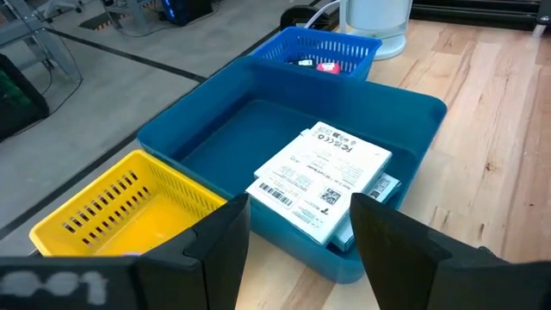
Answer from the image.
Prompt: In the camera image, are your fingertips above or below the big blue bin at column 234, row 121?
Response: Below

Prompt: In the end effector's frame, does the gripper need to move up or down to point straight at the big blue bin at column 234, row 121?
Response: down

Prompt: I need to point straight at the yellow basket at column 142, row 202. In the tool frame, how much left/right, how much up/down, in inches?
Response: left 6.1 and down 3.6

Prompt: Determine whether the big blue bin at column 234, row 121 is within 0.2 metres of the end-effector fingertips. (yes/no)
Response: No

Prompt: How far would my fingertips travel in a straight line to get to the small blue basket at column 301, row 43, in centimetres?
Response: 37.8

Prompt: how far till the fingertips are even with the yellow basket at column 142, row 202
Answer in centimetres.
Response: 16.4

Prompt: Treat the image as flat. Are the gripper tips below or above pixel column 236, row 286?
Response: Above

